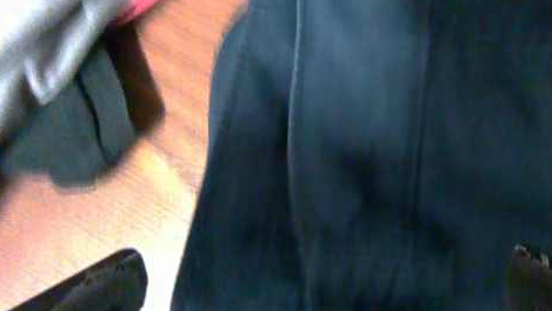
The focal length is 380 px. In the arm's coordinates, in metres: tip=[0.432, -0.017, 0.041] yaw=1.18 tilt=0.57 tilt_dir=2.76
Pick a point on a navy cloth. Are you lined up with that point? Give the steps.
Navy cloth: pixel (456, 91)
Where the gripper would land: (324, 235)
Offset right in the image ≈ 0.051 m
Offset up in the image ≈ 0.057 m
Image right, in the arm's axes = (cos(yaw), sin(yaw)) = (cos(1.18), sin(1.18)) = (0.381, 0.925)
Image up, in the arm's axes = (-sin(yaw), cos(yaw)) = (-0.925, 0.381)
Move = offset right × image right + offset up × image up = 0.051 × (0.381, 0.925) + 0.057 × (-0.925, 0.381) = (-0.033, 0.069) m
Target = tip + move = (0.432, -0.017) + (-0.033, 0.069) = (0.399, 0.052) m
Length of the move = √((-0.033)² + 0.069²) = 0.076 m
Lined up (within 0.02 m)? 0.076 ≥ 0.02, so no
